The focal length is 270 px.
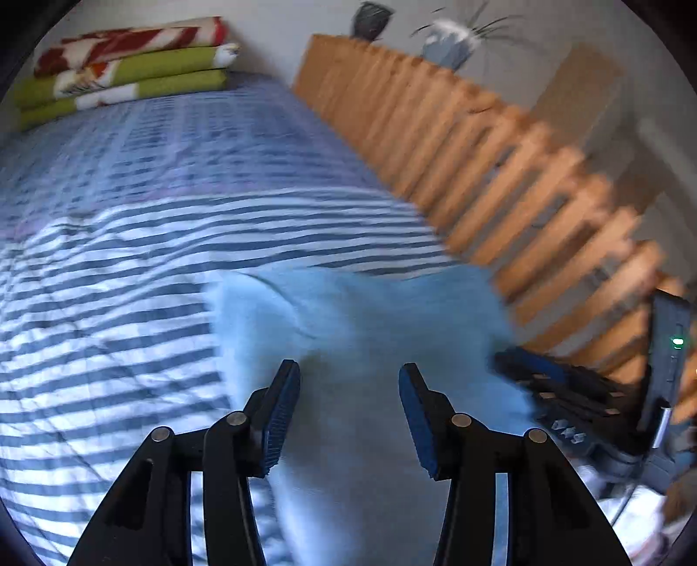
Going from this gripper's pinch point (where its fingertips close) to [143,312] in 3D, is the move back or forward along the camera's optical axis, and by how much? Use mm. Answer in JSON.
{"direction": "forward", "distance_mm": 37}

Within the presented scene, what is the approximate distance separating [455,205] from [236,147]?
14.67 inches

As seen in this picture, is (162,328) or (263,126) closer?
(162,328)

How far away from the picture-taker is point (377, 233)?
0.335m

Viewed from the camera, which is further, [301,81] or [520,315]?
[301,81]

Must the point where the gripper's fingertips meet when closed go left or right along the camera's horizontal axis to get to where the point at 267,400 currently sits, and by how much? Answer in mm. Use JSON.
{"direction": "left", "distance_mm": 28}

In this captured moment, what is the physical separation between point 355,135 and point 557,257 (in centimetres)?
51.0

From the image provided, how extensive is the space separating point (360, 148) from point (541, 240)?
0.444 meters

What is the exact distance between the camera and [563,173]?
226mm

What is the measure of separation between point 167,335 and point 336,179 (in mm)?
338

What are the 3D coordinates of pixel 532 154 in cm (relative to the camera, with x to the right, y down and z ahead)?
(24.2, -18.7, 25.6)

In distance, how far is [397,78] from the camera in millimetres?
411

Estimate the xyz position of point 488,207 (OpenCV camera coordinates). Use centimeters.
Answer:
(20.3, -12.8, 33.7)

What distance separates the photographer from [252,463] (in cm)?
6.1

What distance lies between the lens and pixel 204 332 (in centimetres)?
18.1

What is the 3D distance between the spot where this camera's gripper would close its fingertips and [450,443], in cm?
7.1

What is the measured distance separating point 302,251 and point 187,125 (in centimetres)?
41.0

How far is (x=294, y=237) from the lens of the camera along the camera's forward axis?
0.270 m

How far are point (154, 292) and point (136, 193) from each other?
0.168 m

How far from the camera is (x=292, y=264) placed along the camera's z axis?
24.5 cm

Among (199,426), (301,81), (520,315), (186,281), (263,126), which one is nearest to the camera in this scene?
(199,426)

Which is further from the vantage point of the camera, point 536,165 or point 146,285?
point 536,165

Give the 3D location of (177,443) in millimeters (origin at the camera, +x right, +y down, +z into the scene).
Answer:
(-54, 46, 62)

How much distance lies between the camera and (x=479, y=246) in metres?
0.362

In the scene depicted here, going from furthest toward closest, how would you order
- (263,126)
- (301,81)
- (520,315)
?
(301,81), (263,126), (520,315)

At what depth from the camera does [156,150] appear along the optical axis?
29.8cm

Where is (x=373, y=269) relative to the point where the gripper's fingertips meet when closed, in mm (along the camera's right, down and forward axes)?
(26, -62, 154)
